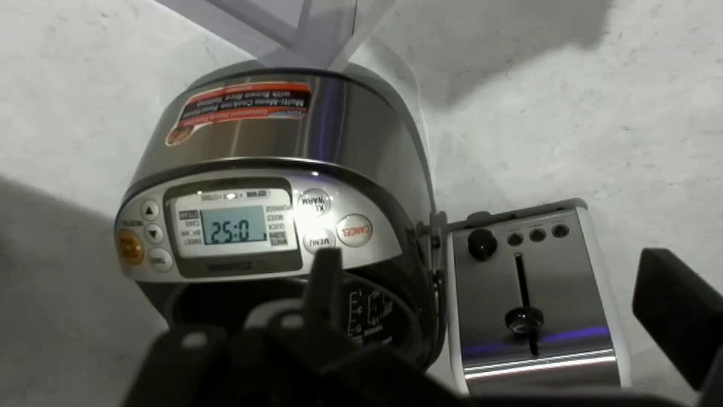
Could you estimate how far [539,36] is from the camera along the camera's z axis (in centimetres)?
42.3

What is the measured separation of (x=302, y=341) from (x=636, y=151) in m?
0.49

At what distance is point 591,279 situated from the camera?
0.48 m

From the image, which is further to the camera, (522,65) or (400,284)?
(522,65)

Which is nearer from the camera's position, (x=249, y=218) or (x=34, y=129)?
(x=249, y=218)

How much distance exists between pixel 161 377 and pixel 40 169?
55.3 centimetres

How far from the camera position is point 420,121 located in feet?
1.61

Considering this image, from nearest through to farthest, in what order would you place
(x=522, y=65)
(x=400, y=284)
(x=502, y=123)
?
(x=400, y=284)
(x=522, y=65)
(x=502, y=123)

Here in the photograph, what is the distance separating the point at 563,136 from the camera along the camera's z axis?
49.7 centimetres

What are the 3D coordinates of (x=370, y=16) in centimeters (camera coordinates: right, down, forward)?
(0.7, -14.2, 41.7)

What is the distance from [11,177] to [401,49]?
42.5 centimetres

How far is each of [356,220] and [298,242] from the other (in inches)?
1.54

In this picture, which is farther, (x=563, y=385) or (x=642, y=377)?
(x=642, y=377)

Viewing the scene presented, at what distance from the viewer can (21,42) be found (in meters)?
0.45

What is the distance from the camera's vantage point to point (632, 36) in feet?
1.37

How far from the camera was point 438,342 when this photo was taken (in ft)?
1.63

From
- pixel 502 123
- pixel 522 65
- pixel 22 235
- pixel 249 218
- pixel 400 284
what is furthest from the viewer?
pixel 22 235

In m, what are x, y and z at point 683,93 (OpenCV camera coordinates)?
(0.275, -0.094, 0.454)

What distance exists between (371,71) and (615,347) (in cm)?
30.6

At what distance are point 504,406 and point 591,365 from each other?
0.41 metres

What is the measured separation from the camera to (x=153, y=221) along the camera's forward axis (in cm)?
35.8

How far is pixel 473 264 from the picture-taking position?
21.24 inches

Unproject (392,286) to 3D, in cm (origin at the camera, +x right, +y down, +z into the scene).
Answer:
(2.3, 6.0, 39.6)
